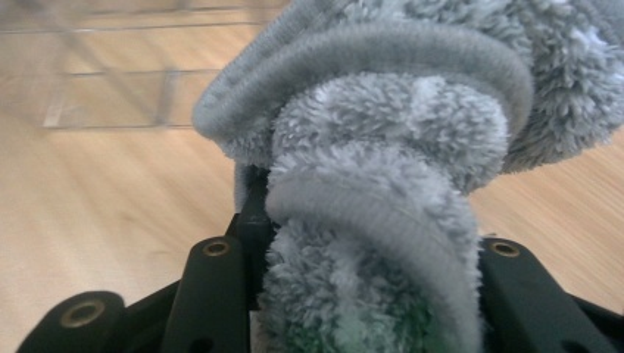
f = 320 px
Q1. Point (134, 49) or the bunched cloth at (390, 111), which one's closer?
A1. the bunched cloth at (390, 111)

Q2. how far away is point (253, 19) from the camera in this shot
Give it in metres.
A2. The camera is 0.227 metres from point (253, 19).

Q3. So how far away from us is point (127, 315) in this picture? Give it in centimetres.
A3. 6.1 centimetres from the camera.

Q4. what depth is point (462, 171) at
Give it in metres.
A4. I'd say 0.065 metres.

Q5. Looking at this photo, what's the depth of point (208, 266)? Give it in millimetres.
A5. 68 millimetres from the camera.

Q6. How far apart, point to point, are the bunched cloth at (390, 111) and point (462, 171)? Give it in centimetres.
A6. My estimate is 1.9 centimetres.

